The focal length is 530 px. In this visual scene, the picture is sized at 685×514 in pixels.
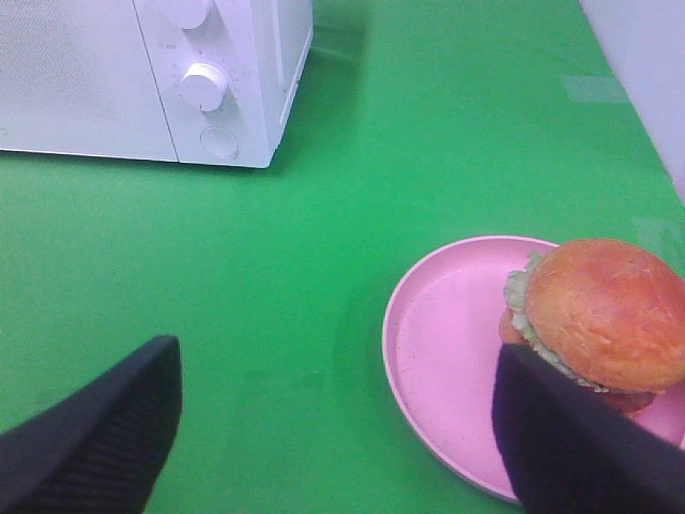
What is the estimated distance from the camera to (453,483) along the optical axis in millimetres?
342

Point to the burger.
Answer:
(599, 314)

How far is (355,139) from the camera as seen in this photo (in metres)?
0.58

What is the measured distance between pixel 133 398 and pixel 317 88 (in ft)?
1.95

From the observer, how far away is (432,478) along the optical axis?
0.34 metres

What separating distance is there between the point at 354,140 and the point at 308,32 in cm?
18.7

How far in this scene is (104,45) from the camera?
443 millimetres

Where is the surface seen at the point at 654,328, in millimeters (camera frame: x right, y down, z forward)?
(161, 47, 280)

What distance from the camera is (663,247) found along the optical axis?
48.1 cm

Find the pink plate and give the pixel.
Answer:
(450, 342)

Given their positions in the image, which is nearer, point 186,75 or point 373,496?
point 373,496

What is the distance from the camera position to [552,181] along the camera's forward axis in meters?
0.54

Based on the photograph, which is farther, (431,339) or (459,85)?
(459,85)

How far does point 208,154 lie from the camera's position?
52.0 cm

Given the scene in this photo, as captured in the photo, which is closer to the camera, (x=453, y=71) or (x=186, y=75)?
(x=186, y=75)

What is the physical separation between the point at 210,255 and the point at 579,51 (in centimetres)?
55.0

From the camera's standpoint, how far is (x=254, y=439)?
1.181 feet

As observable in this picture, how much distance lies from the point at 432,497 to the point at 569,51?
59.8cm

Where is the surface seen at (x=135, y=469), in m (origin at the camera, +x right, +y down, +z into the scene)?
(-0.036, 0.040, 0.092)
